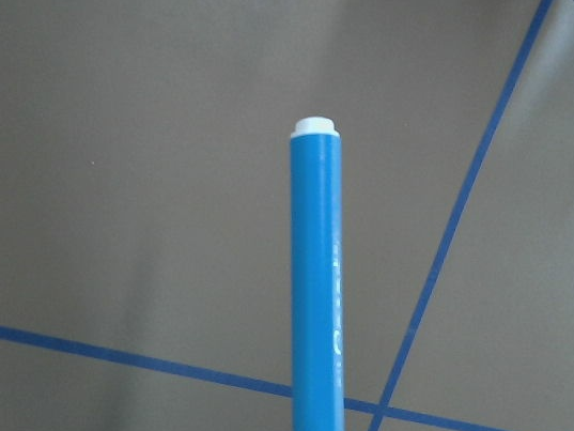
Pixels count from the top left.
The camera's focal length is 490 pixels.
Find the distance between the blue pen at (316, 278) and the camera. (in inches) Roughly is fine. 6 in
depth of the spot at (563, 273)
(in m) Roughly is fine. 0.48 m
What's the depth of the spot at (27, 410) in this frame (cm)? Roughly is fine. 37 cm
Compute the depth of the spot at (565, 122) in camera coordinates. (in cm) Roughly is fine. 45 cm
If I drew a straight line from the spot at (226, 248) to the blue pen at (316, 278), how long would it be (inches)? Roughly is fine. 10 in
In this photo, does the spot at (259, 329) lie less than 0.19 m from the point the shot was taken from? no
